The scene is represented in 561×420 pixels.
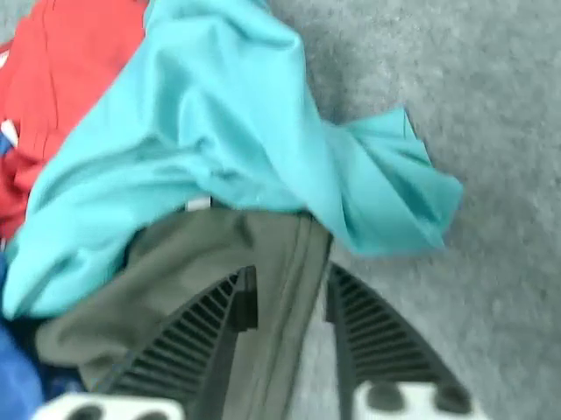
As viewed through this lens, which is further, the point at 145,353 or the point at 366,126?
the point at 366,126

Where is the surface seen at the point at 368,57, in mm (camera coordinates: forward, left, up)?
(242, -55, 94)

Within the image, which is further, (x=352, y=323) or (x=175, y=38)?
(x=175, y=38)

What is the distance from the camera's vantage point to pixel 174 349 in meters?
0.093

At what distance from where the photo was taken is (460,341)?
21.1 centimetres

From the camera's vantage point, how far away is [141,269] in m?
0.213

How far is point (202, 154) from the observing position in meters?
0.206

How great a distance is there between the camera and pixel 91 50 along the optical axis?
0.253 meters

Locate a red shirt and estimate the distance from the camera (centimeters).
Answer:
(61, 79), 25.0 centimeters

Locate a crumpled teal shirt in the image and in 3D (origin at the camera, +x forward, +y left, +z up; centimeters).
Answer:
(219, 139), at (19.6, 3.0, 3.5)

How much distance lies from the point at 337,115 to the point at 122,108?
0.400ft

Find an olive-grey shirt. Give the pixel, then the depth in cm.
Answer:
[166,280], 22.5 cm

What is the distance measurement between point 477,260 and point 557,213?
0.048m

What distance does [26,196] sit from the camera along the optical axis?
0.227 metres

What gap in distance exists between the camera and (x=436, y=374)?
3.25 inches

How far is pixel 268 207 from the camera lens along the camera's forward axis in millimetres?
228

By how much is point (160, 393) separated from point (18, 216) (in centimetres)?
19.1

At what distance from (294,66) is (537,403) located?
0.207 metres

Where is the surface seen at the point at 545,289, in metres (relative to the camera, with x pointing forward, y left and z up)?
(0.207, -0.139, -0.041)

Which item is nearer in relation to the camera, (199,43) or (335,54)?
(199,43)
